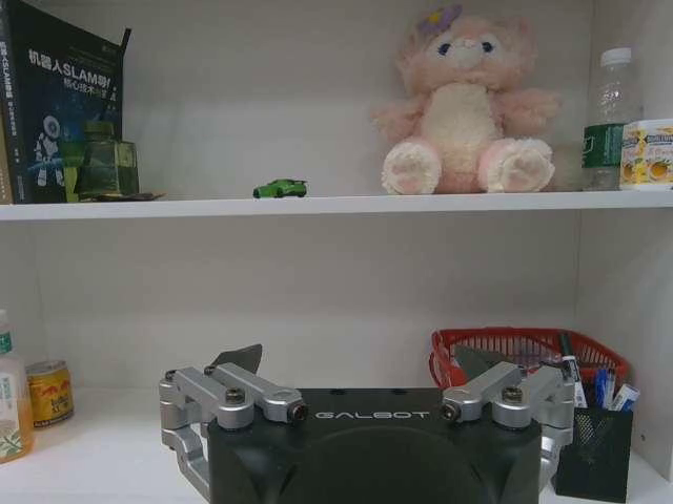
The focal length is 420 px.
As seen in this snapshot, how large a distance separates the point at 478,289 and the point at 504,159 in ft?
0.968

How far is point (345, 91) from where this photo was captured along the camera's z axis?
672 millimetres

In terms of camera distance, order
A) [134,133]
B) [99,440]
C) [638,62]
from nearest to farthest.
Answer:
[638,62], [99,440], [134,133]

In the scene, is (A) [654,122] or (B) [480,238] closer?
(A) [654,122]

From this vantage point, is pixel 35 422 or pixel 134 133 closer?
pixel 35 422

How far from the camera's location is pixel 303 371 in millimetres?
745

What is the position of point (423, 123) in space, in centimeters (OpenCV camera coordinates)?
(11.8, -18.4, 56.6)

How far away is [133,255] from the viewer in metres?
0.736

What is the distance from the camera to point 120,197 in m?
0.548

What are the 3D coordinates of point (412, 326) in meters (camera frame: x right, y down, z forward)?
(0.131, 0.120, 0.721)

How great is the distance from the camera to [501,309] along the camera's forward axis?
708 mm

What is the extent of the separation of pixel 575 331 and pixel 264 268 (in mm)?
543

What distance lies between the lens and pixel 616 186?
0.528 meters

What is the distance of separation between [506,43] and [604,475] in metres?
0.550

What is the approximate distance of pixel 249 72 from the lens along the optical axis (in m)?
0.677

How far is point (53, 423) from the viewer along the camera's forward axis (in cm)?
63.7

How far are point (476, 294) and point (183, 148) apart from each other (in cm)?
56.0

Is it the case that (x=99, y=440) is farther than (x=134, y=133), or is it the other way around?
(x=134, y=133)

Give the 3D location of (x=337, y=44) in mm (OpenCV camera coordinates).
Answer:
(-1, -343, 661)

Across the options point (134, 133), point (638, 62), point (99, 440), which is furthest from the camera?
point (134, 133)

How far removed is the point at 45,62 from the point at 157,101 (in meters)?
0.164

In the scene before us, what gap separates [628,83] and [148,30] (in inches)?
28.15

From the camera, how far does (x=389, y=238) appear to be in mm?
702
